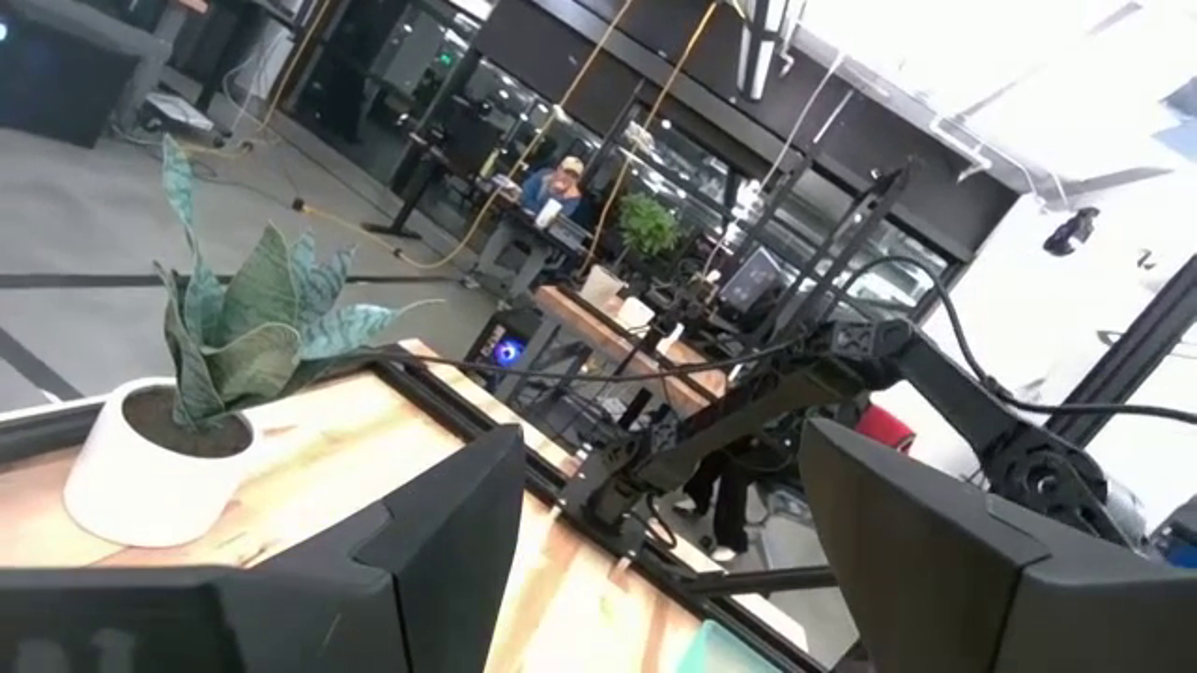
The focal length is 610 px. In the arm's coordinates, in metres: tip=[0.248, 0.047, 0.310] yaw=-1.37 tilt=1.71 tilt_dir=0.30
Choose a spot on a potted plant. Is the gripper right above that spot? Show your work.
Potted plant: at (259, 335)
Where the gripper would land: below the picture
Gap right in the picture ≈ -0.160 m
Gap up in the picture ≈ 0.234 m
Picture right, in the arm's axes = (cos(yaw), sin(yaw)) = (cos(-1.37), sin(-1.37)) = (0.199, -0.980)
Picture up, in the arm's axes = (-sin(yaw), cos(yaw)) = (0.980, 0.199)
Move = gap right × picture right + gap up × picture up = -0.160 × (0.199, -0.980) + 0.234 × (0.980, 0.199) = (0.197, 0.203) m
Target = tip + move = (0.248, 0.047) + (0.197, 0.203) = (0.445, 0.250) m
Distance to move = √(0.197² + 0.203²) = 0.283 m
Lined up (within 0.02 m)? 0.283 ≥ 0.02, so no
